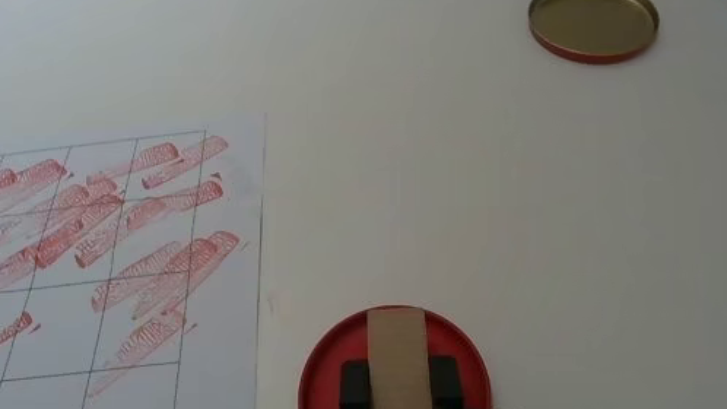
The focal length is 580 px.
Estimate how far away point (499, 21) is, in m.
0.304
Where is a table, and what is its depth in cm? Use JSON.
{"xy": [502, 171], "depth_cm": 25.2}
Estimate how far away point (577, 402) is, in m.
0.195
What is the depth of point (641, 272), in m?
0.221
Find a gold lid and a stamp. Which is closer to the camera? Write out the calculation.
Gold lid: at (593, 19), depth ≈ 29.6 cm
Stamp: at (399, 389), depth ≈ 16.4 cm
Compare the depths: 16.4 < 29.6
Closer: stamp
